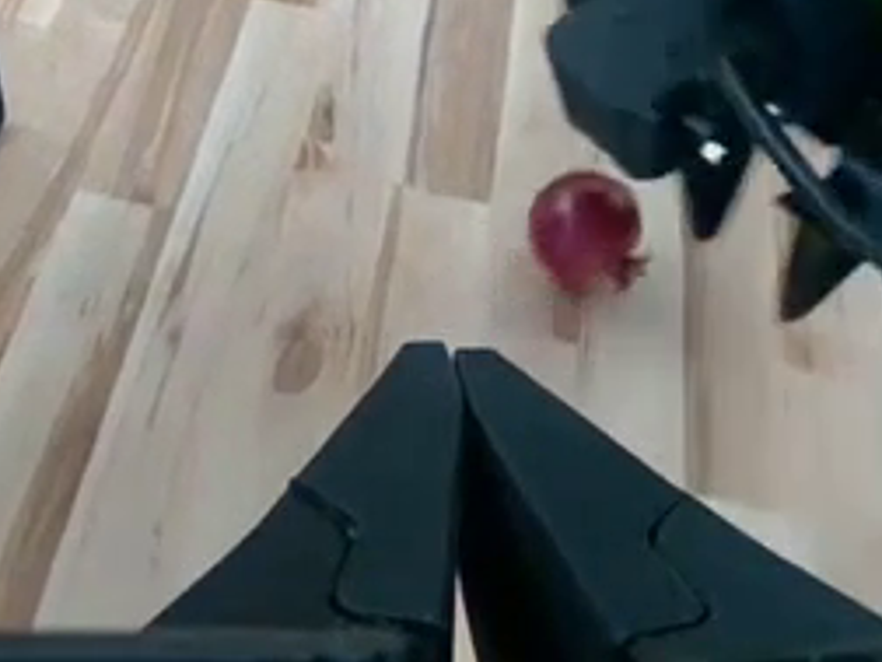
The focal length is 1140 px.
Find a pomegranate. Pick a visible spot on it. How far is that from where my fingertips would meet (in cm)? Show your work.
Where the fingertips would meet: at (441, 413), depth: about 11.0 cm
Pomegranate: at (589, 257), depth: about 46.6 cm
Ahead = object depth - fingertip depth = 46.6 - 11.0 = 35.6 cm
Right of the fingertips: about 9.4 cm
Down from the fingertips: about -0.2 cm
Distance = sqrt(ahead^2 + right^2 + down^2) = sqrt(35.6^2 + 9.4^2 + (-0.2)^2) = 36.8 cm
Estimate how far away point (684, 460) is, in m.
0.443
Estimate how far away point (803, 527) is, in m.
0.432
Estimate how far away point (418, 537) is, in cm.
6.8
